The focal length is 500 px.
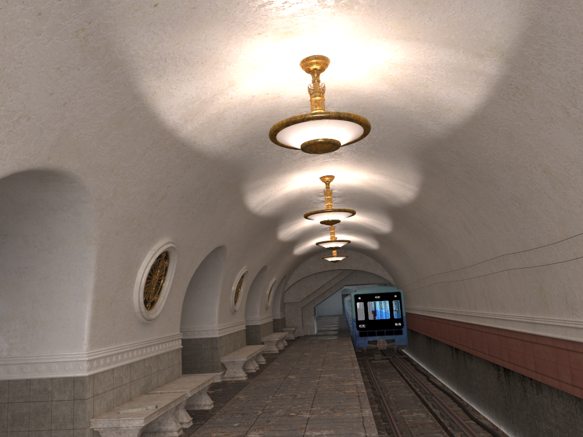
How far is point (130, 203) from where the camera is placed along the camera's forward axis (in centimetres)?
571

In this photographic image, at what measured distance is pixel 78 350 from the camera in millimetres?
5541

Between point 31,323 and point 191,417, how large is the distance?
310 centimetres

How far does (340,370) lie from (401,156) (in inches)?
239

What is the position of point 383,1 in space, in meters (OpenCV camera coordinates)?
(0.74, -1.74, 4.05)

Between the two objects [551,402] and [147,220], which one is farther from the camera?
[551,402]

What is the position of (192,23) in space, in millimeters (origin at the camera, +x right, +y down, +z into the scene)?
(-776, -1536, 3967)

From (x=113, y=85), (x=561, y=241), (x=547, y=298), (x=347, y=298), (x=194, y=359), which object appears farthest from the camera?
(x=347, y=298)

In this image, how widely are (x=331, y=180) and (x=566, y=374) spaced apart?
5.12m

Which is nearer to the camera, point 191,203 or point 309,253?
point 191,203

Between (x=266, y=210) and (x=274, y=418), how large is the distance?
4702 millimetres

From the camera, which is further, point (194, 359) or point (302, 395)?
point (194, 359)

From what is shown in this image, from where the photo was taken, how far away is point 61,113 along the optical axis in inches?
152

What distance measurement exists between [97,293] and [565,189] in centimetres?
517

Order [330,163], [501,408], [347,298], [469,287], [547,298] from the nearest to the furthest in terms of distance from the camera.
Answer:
[547,298]
[330,163]
[501,408]
[469,287]
[347,298]

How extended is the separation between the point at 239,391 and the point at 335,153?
496 centimetres

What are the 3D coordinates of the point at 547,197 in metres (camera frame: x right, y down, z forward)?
(2.87, -0.23, 5.67)

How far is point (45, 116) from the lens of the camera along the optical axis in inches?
148

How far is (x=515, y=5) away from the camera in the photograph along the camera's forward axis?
3622 mm

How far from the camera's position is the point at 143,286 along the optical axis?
265 inches

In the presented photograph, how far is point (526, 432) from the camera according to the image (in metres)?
8.33

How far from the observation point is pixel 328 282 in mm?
25402

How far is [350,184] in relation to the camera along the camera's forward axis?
1048 cm
